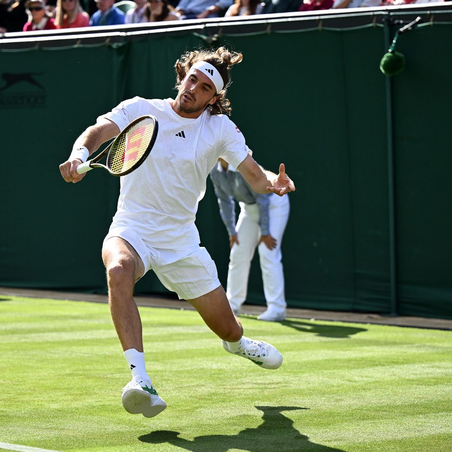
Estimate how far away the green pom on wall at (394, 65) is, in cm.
1148.4
